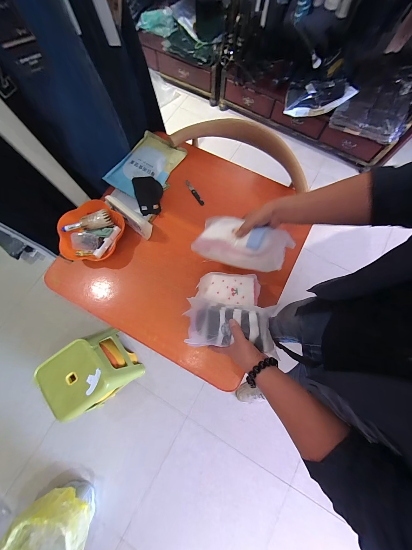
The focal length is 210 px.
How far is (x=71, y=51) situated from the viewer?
1.307 feet

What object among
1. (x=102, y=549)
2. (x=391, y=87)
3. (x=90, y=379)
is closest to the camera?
(x=90, y=379)

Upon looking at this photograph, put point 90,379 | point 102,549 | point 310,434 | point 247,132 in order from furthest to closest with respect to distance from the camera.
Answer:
point 102,549 → point 90,379 → point 247,132 → point 310,434

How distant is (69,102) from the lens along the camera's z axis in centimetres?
48.0

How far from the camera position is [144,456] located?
1003mm

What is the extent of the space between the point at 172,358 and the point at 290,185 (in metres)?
0.67

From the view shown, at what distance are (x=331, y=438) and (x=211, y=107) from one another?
202.4 centimetres

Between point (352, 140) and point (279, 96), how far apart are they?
1.761 ft

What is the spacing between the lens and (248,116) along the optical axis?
1577mm

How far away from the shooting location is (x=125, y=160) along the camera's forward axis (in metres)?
0.69

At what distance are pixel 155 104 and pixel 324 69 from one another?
3.845 ft

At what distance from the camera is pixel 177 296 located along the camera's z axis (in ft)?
1.96

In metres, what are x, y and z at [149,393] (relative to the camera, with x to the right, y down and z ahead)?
(-0.302, 0.637, 1.114)

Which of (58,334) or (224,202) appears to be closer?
(224,202)

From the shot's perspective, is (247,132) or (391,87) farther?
(391,87)

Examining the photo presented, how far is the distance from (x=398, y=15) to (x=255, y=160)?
0.90m

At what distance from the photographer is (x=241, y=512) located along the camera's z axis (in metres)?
1.00

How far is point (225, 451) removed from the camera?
1025 millimetres

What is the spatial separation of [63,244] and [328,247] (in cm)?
133.4

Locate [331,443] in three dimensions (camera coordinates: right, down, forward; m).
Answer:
(0.163, 0.219, 0.271)

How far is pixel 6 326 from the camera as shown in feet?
3.98

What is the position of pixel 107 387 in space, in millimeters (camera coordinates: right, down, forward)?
(-405, 460, 849)
